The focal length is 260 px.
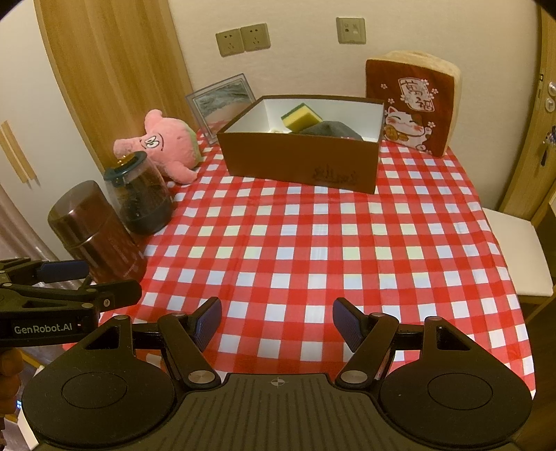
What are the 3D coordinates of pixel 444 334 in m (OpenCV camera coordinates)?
(0.055, 0.031, 0.069)

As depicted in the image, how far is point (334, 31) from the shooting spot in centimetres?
57.6

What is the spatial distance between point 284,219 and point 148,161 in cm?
29.3

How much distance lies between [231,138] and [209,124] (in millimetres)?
250

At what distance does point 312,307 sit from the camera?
0.352 m

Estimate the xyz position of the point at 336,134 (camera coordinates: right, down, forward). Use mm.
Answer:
(134, -239, 545)

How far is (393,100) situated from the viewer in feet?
1.709

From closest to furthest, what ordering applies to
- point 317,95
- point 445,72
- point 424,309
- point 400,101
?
point 424,309 < point 445,72 < point 400,101 < point 317,95

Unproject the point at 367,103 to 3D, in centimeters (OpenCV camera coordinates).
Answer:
(22.5, -34.3, 55.7)

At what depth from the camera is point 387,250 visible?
1.297 ft

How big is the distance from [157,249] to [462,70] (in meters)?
1.019

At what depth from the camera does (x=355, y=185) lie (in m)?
0.489

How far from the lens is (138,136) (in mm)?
569

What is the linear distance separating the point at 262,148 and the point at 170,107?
1.343ft

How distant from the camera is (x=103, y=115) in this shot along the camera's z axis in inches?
17.22

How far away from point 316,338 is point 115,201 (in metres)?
0.443

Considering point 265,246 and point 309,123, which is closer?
point 265,246

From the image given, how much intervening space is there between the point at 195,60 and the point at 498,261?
3.292 feet

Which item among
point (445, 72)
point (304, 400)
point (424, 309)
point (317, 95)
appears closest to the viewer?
point (304, 400)

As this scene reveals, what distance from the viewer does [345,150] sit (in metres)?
0.436

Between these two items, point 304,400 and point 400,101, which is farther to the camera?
point 400,101

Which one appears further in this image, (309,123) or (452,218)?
(309,123)

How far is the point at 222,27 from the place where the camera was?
0.605m
